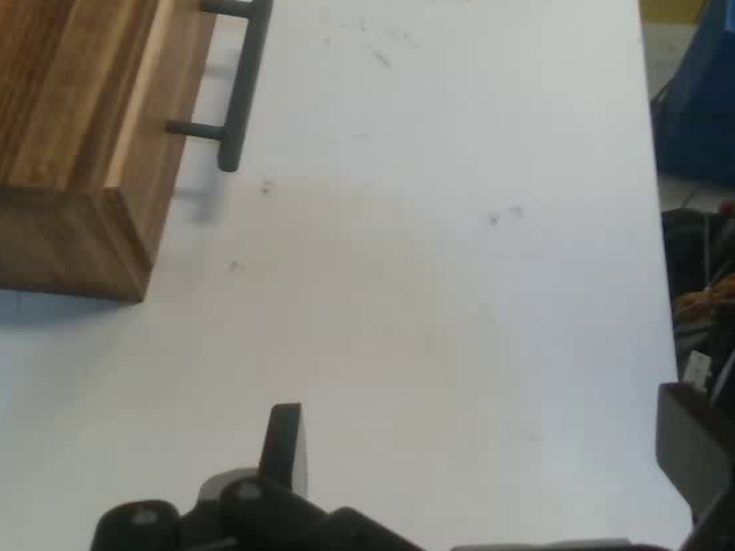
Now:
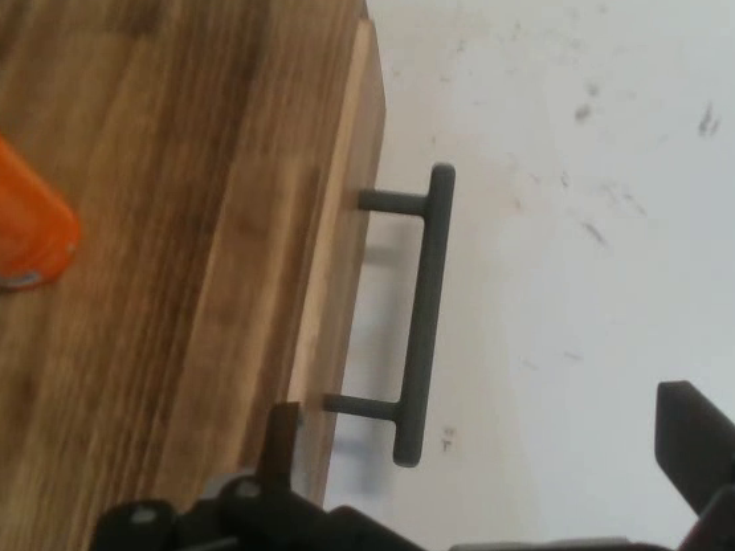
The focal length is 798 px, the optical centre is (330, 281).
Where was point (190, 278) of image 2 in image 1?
[64, 3]
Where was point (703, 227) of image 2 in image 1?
[458, 55]
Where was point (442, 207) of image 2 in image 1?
[263, 9]
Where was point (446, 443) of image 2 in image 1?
[266, 190]
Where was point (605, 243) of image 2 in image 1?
[389, 64]
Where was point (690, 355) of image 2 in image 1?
[444, 133]
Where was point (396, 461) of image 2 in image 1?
[221, 168]
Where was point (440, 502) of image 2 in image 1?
[257, 225]
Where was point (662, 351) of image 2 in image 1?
[425, 130]
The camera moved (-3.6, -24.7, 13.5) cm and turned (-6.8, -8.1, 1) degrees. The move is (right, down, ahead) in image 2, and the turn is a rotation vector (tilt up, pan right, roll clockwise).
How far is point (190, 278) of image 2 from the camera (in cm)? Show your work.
Match in image 1: (64, 3)
Lens distortion: small
With the camera's turn undone = (64, 3) rotated by (6.8, 8.1, -1) degrees = (169, -92)
Disparity in y = -92 - 278 = -370 px
Pixels from centre = -92 - 281 = -373 px
Depth = (focal length · move down - pixels from centre · move ahead) / disparity = (798 · (-24.7) - (-373) · 13.5) / (-370) = (-19710.6 - (-5035.5)) / (-370) = -14675.1 / (-370) = 39.7 cm
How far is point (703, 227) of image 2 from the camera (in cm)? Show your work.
Match in image 1: (458, 55)
Lens distortion: small
With the camera's turn undone = (458, 55) rotated by (6.8, 8.1, -1) degrees = (580, -65)
Disparity in y = -65 - 227 = -292 px
Pixels from centre = -65 - 281 = -346 px
Depth = (focal length · move down - pixels from centre · move ahead) / disparity = (798 · (-24.7) - (-346) · 13.5) / (-292) = (-19710.6 - (-4671)) / (-292) = -15039.6 / (-292) = 51.5 cm
